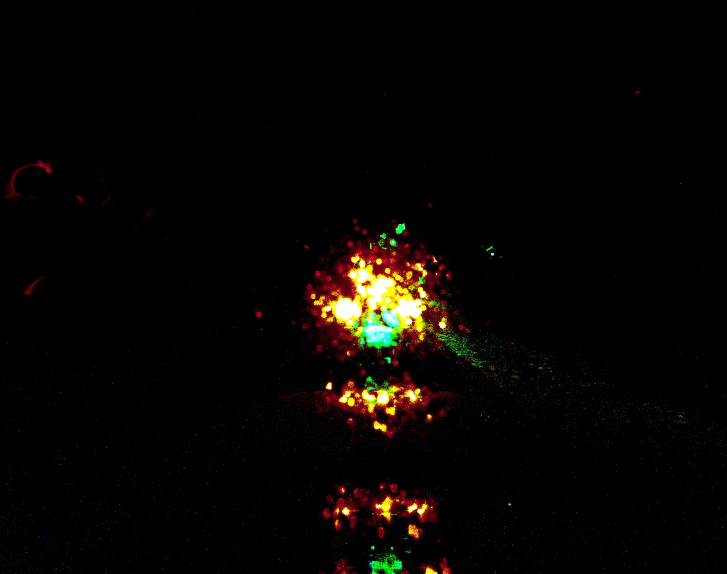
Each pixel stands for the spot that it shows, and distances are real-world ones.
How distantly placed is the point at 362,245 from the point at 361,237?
5.28 feet

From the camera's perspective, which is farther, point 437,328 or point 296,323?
point 296,323

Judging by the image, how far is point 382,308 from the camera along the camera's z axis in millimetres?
5821

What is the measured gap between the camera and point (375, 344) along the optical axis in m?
5.78

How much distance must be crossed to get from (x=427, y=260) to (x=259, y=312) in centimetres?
1764

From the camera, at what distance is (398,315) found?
5825 mm

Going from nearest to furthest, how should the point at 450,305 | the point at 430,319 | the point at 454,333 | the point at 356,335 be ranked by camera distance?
the point at 356,335 → the point at 454,333 → the point at 430,319 → the point at 450,305

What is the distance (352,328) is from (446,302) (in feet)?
28.0

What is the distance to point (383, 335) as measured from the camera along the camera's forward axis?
226 inches

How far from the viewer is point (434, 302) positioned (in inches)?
643

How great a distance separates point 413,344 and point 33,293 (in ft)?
47.3

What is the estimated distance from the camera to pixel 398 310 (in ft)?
19.3

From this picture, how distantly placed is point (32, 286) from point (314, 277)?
41.9m

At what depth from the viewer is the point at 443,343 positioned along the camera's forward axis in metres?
6.57

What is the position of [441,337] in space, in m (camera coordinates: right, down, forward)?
(1.91, 1.33, 7.07)

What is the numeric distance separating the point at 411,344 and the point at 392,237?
45.4 metres

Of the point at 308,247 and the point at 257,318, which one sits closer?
the point at 257,318

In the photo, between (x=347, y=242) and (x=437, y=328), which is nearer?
(x=437, y=328)

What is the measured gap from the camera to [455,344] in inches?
248

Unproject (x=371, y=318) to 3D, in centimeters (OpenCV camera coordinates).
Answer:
(5, 70, 582)

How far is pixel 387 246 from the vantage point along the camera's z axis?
50.4 meters

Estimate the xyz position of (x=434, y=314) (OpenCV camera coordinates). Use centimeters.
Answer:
(294, 127, 1220)

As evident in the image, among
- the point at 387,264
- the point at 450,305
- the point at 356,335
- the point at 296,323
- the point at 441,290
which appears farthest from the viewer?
the point at 387,264
